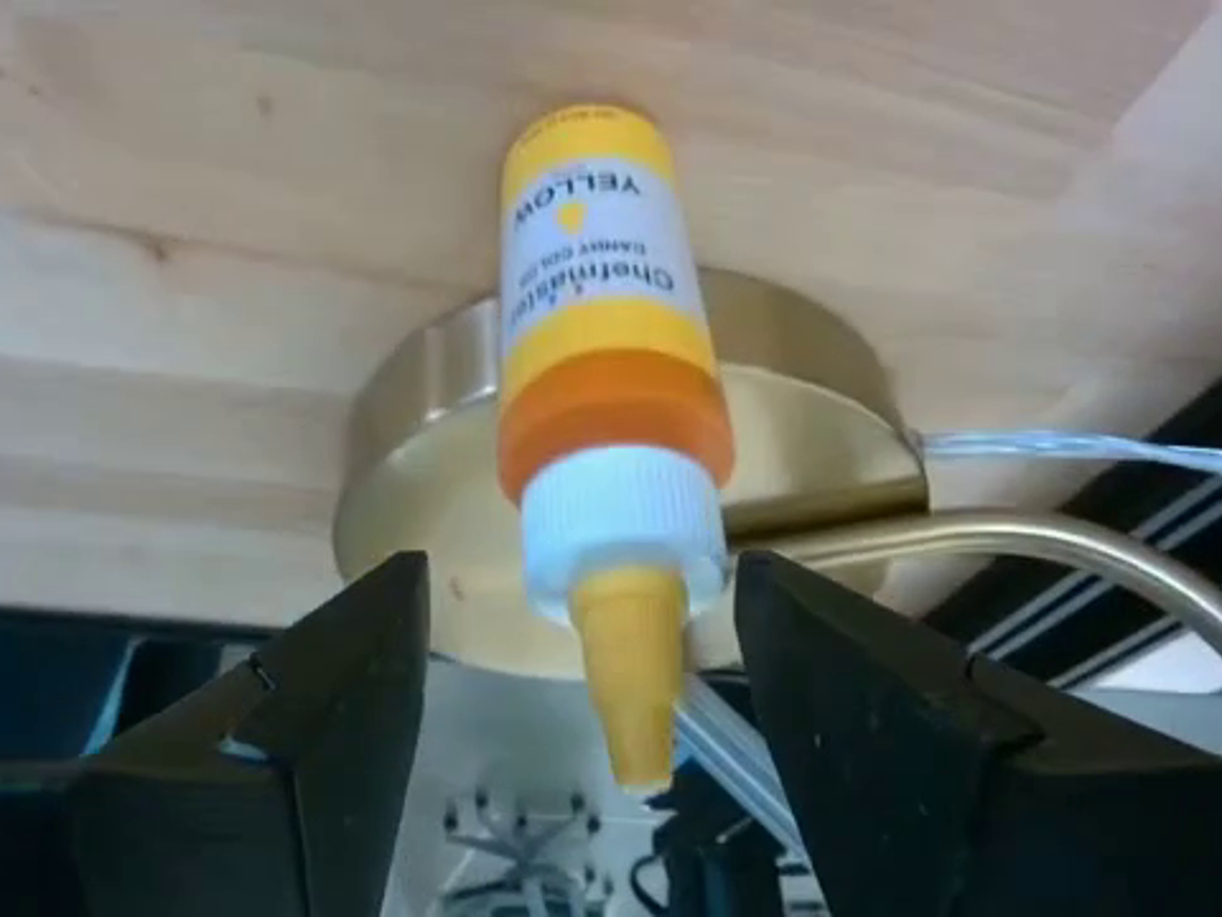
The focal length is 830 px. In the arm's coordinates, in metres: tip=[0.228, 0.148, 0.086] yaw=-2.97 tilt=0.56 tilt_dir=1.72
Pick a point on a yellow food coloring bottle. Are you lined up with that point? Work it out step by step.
Yellow food coloring bottle: at (586, 255)
Spot straight below the gripper: (602, 598)
Error right in the picture ≈ -0.001 m
Error up in the picture ≈ 0.015 m
Picture right, in the arm's axes = (cos(yaw), sin(yaw)) = (cos(-2.97), sin(-2.97)) = (-0.985, -0.171)
Picture up, in the arm's axes = (-sin(yaw), cos(yaw)) = (0.171, -0.985)
Move = error right * picture right + error up * picture up = -0.001 * (-0.985, -0.171) + 0.015 * (0.171, -0.985) = (0.004, -0.015) m
Goal = tip + move = (0.228, 0.148) + (0.004, -0.015) = (0.232, 0.133) m
Length of the move = sqrt(0.004^2 + (-0.015)^2) = 0.016 m
Lined up (within 0.02 m)? 0.016 < 0.02, so yes
